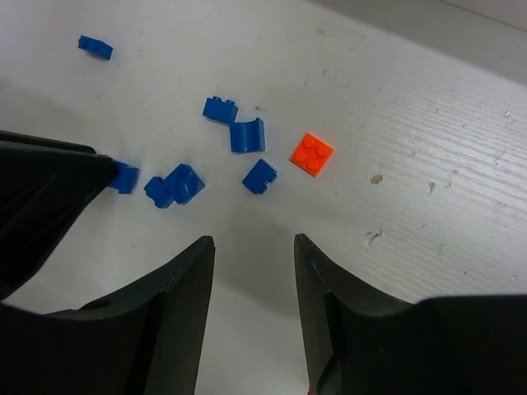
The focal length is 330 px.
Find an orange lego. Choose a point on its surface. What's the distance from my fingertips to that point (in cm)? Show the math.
Where the fingertips would meet: at (253, 241), depth: about 14.9 cm
Orange lego: at (314, 152), depth: about 16.1 cm
Ahead = object depth - fingertip depth = 16.1 - 14.9 = 1.2 cm
Right of the fingertips: about 2.9 cm
Down from the fingertips: about -4.2 cm
Total distance = sqrt(ahead^2 + right^2 + down^2) = sqrt(1.2^2 + 2.9^2 + (-4.2)^2) = 5.2 cm
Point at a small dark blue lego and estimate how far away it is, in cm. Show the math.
Pixel: (262, 174)
Opposite edges: (250, 190), (270, 165)
Apparent size = sqrt((270 - 250)^2 + (190 - 165)^2) = 32 px
Physical size: about 1.6 cm
Depth = focal length * physical size / apparent size = 330 * 1.6 / 32 = 16.5 cm
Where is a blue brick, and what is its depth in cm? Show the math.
Pixel: (218, 110)
Opposite edges: (205, 105), (235, 114)
Apparent size = sqrt((235 - 205)^2 + (114 - 105)^2) = 31 px
Physical size: about 1.7 cm
Depth = focal length * physical size / apparent size = 330 * 1.7 / 31 = 18.1 cm
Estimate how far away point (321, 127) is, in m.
0.162
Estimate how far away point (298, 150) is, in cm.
16.3
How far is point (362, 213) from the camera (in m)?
0.158
